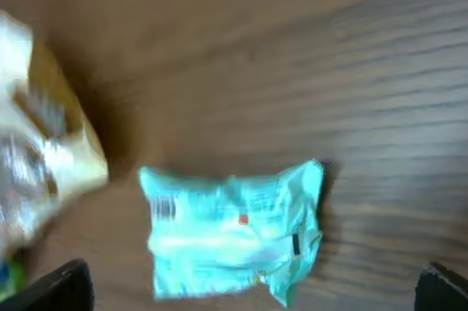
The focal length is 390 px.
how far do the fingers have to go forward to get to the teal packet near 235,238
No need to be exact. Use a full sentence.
For the fingertips to be even with the teal packet near 235,238, the arm must advance 10 cm.

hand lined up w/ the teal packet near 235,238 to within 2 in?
No

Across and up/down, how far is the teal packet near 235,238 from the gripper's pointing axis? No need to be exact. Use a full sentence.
To center the teal packet near 235,238 on the tool axis, the gripper moves 1 cm to the left and 7 cm down.

